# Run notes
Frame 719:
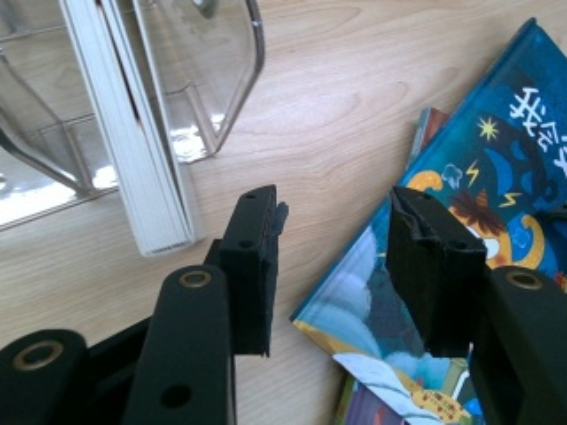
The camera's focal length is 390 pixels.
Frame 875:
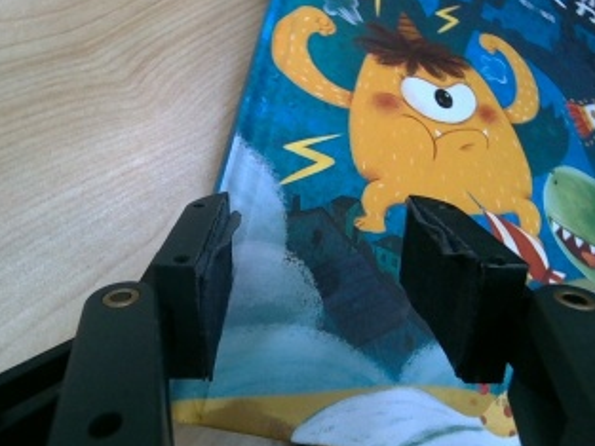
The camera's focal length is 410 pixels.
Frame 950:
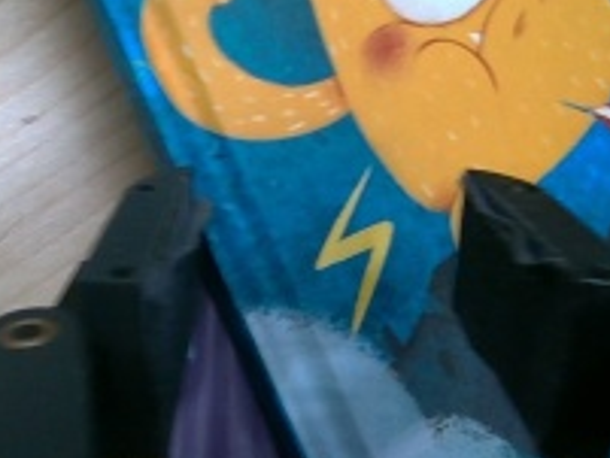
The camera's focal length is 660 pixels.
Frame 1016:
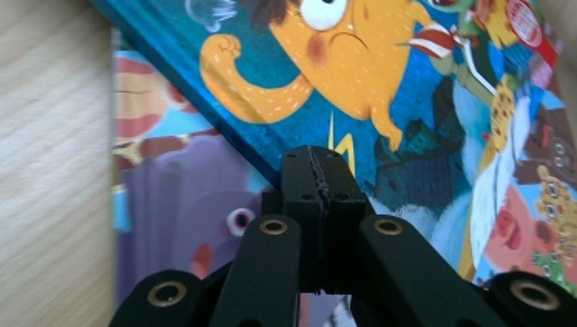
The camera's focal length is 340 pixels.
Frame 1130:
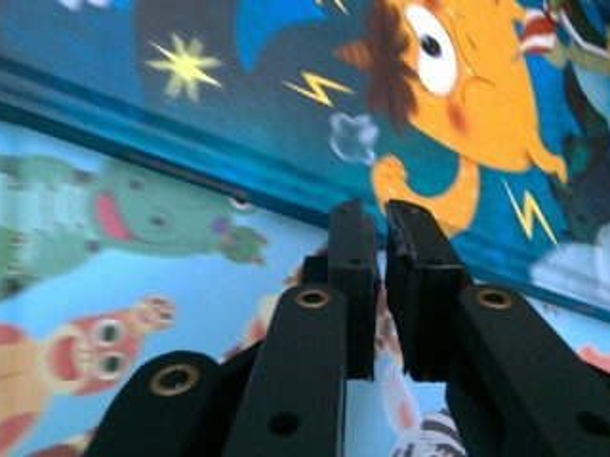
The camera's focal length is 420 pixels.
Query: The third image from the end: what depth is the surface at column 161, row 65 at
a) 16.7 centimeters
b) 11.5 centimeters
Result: b)
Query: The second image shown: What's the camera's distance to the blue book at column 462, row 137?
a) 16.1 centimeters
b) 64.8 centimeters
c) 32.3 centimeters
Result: a)
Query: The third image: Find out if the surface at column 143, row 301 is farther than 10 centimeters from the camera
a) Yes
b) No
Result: b)
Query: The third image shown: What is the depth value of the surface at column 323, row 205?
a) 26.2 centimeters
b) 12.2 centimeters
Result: b)
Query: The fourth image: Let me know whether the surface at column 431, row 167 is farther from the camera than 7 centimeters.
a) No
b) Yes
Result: b)
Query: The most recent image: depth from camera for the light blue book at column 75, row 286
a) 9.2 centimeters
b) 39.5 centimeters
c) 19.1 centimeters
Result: a)
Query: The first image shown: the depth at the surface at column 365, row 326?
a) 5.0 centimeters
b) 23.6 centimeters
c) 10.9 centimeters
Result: b)
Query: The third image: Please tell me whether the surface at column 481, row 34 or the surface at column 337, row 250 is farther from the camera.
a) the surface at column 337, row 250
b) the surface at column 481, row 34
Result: b)
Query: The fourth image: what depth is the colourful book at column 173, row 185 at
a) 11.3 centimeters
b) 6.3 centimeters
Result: a)
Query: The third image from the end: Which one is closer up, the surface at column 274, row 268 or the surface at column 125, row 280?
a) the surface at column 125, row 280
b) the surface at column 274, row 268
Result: a)
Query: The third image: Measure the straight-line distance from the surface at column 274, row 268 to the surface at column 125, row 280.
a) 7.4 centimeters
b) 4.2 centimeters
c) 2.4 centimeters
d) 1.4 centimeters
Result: b)
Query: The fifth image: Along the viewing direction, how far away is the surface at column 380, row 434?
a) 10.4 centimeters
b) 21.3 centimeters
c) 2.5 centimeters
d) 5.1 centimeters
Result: a)
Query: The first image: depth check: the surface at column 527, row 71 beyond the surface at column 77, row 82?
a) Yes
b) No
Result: a)
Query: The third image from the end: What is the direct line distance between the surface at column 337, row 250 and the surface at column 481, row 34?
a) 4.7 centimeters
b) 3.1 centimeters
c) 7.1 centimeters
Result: c)
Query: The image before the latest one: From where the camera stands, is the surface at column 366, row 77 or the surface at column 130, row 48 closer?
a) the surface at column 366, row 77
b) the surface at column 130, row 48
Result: b)
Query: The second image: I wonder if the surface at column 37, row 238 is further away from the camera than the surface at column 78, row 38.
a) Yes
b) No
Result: b)
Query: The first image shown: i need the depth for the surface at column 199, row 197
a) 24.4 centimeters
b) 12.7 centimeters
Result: a)
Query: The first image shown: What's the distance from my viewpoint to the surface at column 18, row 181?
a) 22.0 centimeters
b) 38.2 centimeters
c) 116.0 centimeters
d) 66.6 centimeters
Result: a)
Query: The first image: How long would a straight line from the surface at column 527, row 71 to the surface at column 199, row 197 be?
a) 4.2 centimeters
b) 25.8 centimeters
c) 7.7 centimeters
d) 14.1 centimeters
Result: b)
